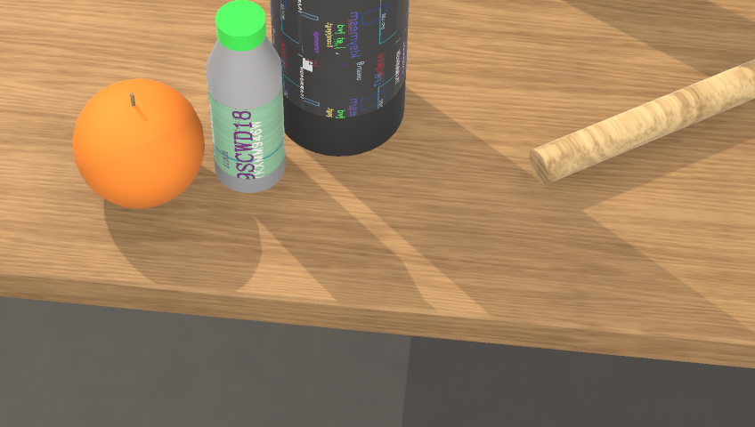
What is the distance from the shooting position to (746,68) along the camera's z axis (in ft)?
4.051

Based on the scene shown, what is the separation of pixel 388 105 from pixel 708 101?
8.47 inches

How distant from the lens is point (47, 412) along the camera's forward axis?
6.216 feet

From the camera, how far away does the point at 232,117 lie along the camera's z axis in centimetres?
113.7

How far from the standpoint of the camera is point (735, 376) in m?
1.933

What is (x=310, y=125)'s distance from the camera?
1198 millimetres

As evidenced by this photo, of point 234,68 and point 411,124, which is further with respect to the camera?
point 411,124

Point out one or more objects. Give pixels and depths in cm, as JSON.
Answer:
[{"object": "bottle", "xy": [246, 100], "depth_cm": 112.2}]

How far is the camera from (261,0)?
130.1 centimetres

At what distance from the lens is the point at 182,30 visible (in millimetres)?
1282

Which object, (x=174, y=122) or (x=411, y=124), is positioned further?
(x=411, y=124)

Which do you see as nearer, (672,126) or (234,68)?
(234,68)

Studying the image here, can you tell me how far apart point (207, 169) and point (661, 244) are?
0.989ft

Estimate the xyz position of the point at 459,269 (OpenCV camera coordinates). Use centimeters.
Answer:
(5.2, 3.5, 116.2)

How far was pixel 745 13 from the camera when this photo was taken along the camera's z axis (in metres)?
1.300

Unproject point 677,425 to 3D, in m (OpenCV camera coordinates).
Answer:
(0.311, 0.220, 1.896)

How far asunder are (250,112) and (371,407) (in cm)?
81.9

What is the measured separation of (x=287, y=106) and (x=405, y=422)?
0.755 m
